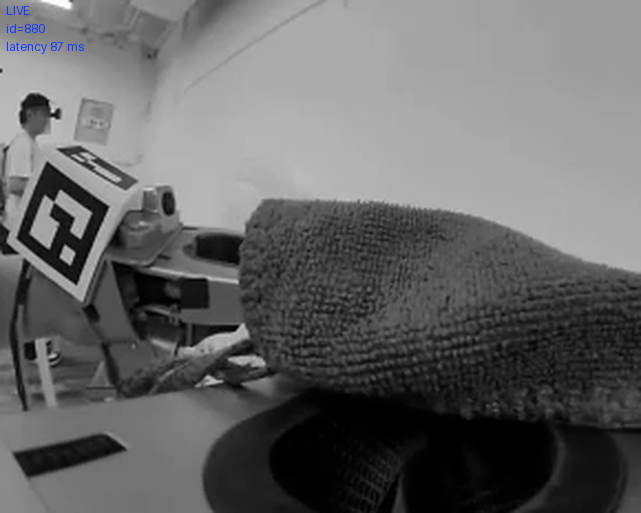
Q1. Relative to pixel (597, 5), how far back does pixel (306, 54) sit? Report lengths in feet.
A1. 3.1 feet

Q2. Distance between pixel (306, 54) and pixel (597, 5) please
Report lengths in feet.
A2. 4.1 feet

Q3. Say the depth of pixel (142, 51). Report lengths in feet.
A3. 14.8 feet

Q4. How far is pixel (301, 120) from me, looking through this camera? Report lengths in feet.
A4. 4.6 feet

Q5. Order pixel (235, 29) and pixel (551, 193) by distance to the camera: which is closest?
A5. pixel (551, 193)

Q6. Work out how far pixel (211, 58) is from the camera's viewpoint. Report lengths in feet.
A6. 8.2 feet

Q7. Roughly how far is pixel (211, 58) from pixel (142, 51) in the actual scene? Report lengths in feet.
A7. 10.1 feet

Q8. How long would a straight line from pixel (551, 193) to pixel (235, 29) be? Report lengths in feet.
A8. 7.9 feet

